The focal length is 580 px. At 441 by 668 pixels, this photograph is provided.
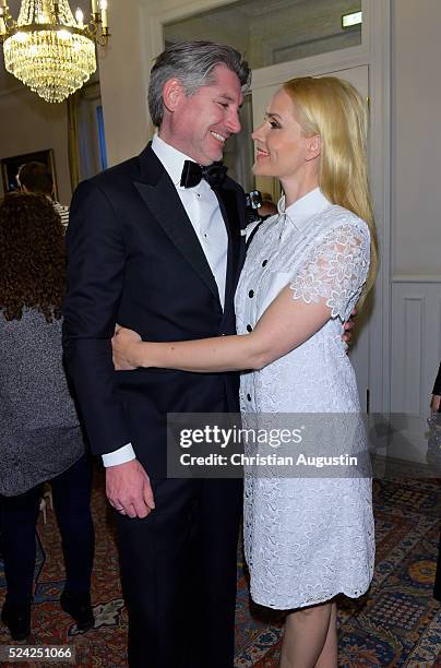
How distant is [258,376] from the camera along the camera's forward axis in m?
1.50

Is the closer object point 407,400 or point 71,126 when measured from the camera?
point 407,400

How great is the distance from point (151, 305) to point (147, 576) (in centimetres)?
70

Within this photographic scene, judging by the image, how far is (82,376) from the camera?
1.34m

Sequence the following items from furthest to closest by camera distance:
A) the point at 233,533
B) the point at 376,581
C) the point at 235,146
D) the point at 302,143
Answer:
the point at 235,146 > the point at 376,581 > the point at 233,533 > the point at 302,143

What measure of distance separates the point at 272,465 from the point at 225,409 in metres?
0.20

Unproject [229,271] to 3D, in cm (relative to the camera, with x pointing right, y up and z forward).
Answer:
(3, 17, 158)

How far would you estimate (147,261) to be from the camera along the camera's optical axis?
1391mm

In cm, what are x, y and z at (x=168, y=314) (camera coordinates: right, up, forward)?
(-13, 5, 144)

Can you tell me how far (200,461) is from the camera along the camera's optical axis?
5.10ft

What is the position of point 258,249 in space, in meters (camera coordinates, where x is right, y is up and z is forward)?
(0.10, 0.23, 1.61)

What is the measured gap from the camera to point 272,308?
4.49 feet

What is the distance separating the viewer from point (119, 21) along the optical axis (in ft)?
15.0

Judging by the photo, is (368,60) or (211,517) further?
(368,60)

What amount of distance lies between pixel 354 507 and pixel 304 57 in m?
3.52

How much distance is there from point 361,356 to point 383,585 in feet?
5.59

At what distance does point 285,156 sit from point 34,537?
163 cm

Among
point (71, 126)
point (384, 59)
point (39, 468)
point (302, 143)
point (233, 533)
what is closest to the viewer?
point (302, 143)

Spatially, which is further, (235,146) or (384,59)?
(235,146)

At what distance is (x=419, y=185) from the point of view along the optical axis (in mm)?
3463

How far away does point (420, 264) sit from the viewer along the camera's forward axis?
3.56 metres

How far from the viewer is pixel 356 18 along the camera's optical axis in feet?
12.3

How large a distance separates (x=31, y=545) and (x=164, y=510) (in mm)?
916
